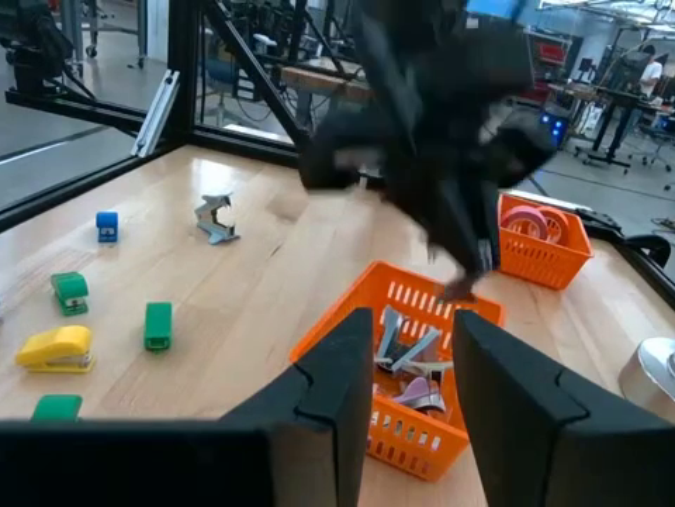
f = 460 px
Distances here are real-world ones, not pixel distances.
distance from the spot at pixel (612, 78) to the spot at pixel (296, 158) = 3936 mm
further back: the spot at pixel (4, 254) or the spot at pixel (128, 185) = The spot at pixel (128, 185)
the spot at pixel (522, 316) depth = 450 mm
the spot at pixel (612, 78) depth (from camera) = 3594 mm
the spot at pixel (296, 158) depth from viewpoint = 735 mm
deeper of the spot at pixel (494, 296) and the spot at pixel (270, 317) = The spot at pixel (494, 296)
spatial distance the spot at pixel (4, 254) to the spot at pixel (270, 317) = 229 mm
